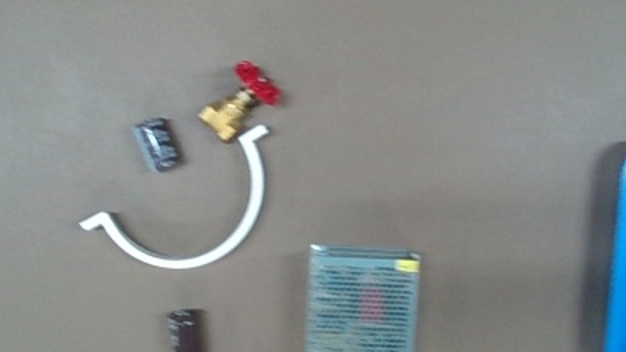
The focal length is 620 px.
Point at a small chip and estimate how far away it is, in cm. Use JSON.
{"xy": [159, 149], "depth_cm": 58.7}
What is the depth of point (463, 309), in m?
0.635
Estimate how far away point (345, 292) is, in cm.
58.9
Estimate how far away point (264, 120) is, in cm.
61.4
